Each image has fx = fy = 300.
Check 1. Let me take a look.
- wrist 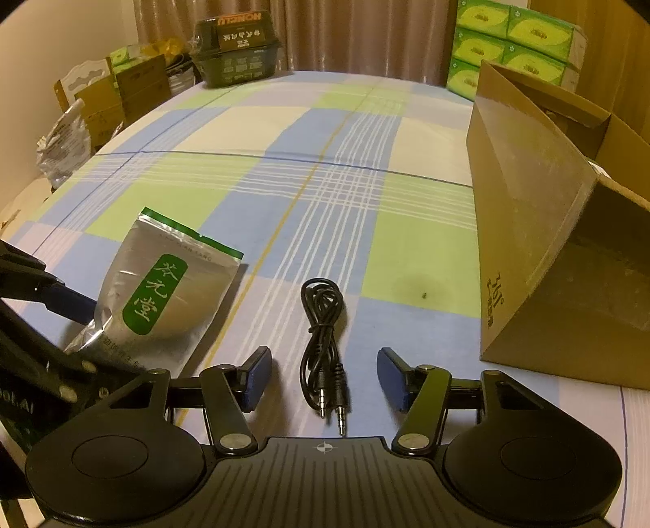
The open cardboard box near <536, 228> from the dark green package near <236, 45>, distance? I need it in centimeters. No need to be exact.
66
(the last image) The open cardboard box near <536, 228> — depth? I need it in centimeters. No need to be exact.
12
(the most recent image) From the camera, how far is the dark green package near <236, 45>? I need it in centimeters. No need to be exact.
48
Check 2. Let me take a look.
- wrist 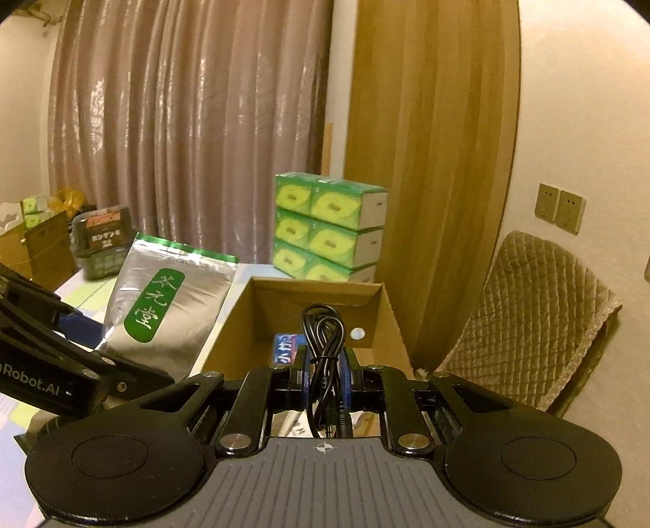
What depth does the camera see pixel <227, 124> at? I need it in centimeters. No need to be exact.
139
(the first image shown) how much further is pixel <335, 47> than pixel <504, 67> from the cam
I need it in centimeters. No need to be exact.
91
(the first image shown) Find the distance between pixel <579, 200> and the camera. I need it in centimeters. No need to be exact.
8
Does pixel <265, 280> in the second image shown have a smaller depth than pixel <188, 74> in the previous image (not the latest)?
Yes
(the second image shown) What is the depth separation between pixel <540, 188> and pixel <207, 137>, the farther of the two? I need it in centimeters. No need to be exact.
77
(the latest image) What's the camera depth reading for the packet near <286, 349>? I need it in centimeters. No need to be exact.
47
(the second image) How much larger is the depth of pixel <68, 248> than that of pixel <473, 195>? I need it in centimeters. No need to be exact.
40
